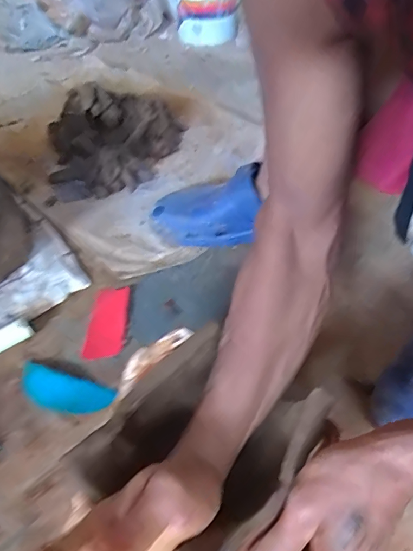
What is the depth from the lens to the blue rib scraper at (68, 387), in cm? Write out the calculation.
Opposite edges: (22, 372), (112, 402)
Actual size parallel to the image plane ≈ 10.3 cm
Size in the image = √((112 − 22)² + (402 − 372)²) = 95 px
Focal length ≈ 430 px
Distance from the camera = focal length × actual size / size in the image = 430 × 10.3 / 95 = 46.6 cm
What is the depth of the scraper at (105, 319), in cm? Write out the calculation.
Opposite edges: (117, 288), (99, 359)
Actual size parallel to the image plane ≈ 9.0 cm
Size in the image = √((117 − 99)² + (359 − 288)²) = 73 px
Distance from the camera = focal length × actual size / size in the image = 430 × 9.0 / 73 = 53.0 cm
